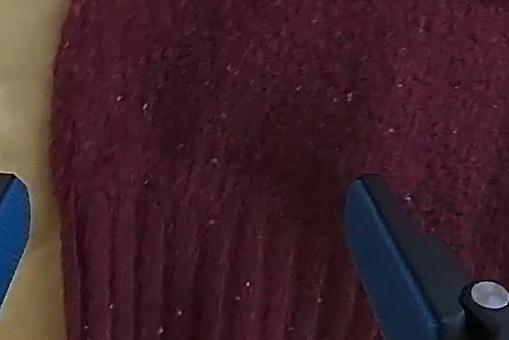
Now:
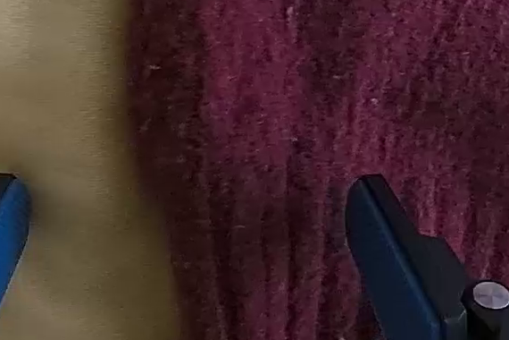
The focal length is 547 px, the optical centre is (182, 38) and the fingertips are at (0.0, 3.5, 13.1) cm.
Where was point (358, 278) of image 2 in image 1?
[191, 273]
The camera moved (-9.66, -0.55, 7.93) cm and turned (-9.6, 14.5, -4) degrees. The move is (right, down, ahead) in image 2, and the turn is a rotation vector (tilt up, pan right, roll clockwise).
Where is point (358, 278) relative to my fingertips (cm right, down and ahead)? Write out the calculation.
In image 1: (191, 273)
Lens distortion: significant, but it mostly cancels in the depth
With the camera's turn undone = (191, 273) rotated by (9.6, -14.5, 4) degrees = (40, 171)
Shift in x = 40 − 358 = -318 px
Pixels from centre = 40 − 182 = -142 px
Depth = (focal length × move right − pixels from centre × move ahead) ÷ shift = (547 × (-9.66) − (-142) × 7.93) ÷ (-318) = (-5284.02 − (-1126.06)) ÷ (-318) = -4157.96 ÷ (-318) = 13.1 cm
Right of the camera ≈ 4.7 cm
Down from the camera ≈ 6.4 cm
From the fingertips = (right, down, depth) − fingertips = (4.7, 6.4, 13.1) − (0.0, 3.5, 13.1) = (4.7, 2.9, 0.0) cm
Between the fingers? no
